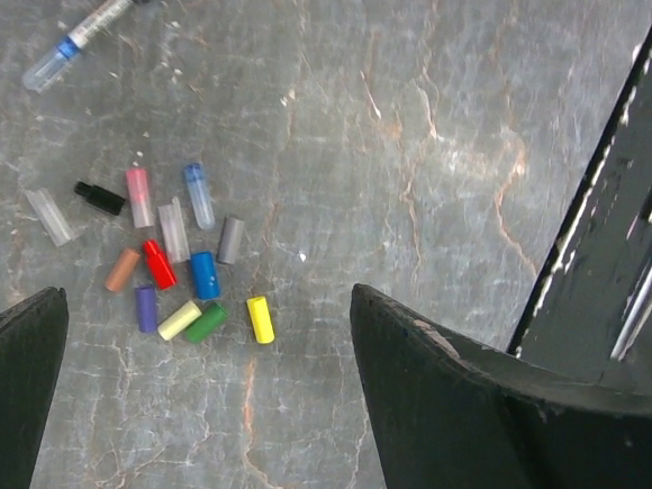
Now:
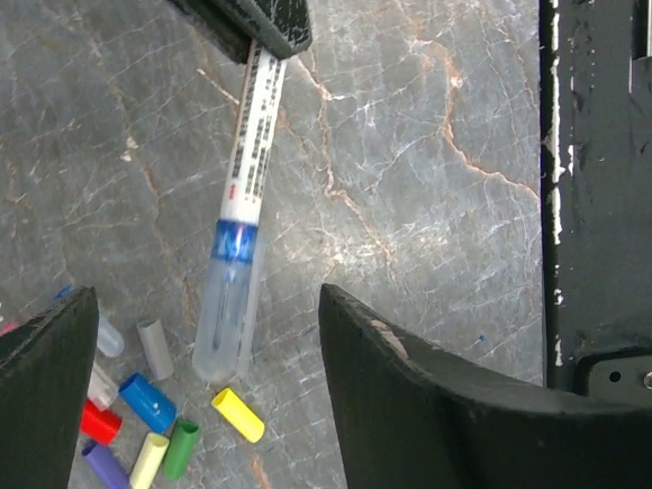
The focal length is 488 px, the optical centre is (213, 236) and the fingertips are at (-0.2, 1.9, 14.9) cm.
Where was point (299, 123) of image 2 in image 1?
[406, 141]
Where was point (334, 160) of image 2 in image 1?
[416, 177]
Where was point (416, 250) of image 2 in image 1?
[439, 268]
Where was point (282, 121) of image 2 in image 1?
[396, 134]
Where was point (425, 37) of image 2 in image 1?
[514, 129]
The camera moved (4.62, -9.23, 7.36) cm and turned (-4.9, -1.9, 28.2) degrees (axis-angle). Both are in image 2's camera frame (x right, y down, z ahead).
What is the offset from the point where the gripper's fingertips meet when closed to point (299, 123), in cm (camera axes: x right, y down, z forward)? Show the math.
In image 1: (406, 141)
Lens distortion: small
With the camera's turn undone = (406, 141) rotated by (4.9, 1.9, -28.2) degrees = (349, 9)
Shift in y = 9 − 123 = -114 px
Pixels from centre = 9 − 236 = -227 px
Depth = (focal length × move down − pixels from centre × move ahead) ÷ shift = (488 × (-9.23) − (-227) × 7.36) ÷ (-114) = (-4504.24 − (-1670.72)) ÷ (-114) = -2833.52 ÷ (-114) = 24.9 cm
Right of the camera = (x − centre x) × depth ÷ focal length = (299 − 213) × 24.9 ÷ 488 = 4.4 cm
Down from the camera = (y − centre y) × depth ÷ focal length = (123 − 236) × 24.9 ÷ 488 = -5.8 cm
From the fingertips = (right, down, depth) − fingertips = (4.4, -5.8, 24.9) − (-0.2, 1.9, 14.9) = (4.6, -7.7, 10.0) cm
Between the fingers? no
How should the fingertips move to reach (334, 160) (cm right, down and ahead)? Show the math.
In image 1: (416, 177)
Lens distortion: small
With the camera's turn undone = (416, 177) rotated by (4.9, 1.9, -28.2) degrees = (375, 38)
Shift in y = 38 − 160 = -122 px
Pixels from centre = 38 − 236 = -198 px
Depth = (focal length × move down − pixels from centre × move ahead) ÷ shift = (488 × (-9.23) − (-198) × 7.36) ÷ (-122) = (-4504.24 − (-1457.28)) ÷ (-122) = -3046.96 ÷ (-122) = 25.0 cm
Right of the camera = (x − centre x) × depth ÷ focal length = (334 − 213) × 25.0 ÷ 488 = 6.2 cm
Down from the camera = (y − centre y) × depth ÷ focal length = (160 − 236) × 25.0 ÷ 488 = -3.9 cm
From the fingertips = (right, down, depth) − fingertips = (6.2, -3.9, 25.0) − (-0.2, 1.9, 14.9) = (6.4, -5.8, 10.1) cm
Between the fingers? no
